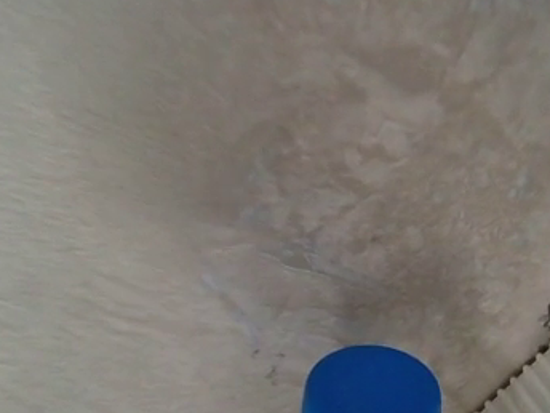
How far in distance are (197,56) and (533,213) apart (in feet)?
0.299

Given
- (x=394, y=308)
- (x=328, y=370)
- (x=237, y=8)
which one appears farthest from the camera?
(x=394, y=308)

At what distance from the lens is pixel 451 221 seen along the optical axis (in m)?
0.148

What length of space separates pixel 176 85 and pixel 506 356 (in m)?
0.121

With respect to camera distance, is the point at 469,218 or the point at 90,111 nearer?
the point at 90,111

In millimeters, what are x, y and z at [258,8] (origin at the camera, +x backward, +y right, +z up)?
(-115, -3, 35)

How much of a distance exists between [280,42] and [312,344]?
0.075 m

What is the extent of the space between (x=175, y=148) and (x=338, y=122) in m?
0.033

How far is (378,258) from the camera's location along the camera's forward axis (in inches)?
5.81

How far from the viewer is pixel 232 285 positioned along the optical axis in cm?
14.1

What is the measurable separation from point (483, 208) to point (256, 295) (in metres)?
0.058

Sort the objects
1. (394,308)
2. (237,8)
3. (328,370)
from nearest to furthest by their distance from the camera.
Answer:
(237,8), (328,370), (394,308)

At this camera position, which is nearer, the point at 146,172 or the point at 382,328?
the point at 146,172

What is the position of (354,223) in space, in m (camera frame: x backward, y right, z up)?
(-0.141, 0.018, -0.004)

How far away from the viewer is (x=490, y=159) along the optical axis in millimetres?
142

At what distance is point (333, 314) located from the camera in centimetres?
15.2

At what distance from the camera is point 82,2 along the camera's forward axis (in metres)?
0.108

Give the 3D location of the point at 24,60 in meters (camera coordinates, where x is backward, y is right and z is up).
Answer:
(-0.110, -0.042, 0.024)

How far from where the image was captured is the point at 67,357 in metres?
0.140

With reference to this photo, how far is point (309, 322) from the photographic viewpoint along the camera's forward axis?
0.498 ft

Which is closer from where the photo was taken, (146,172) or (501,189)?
(146,172)

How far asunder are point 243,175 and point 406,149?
0.036 metres

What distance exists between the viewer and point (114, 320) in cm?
13.8
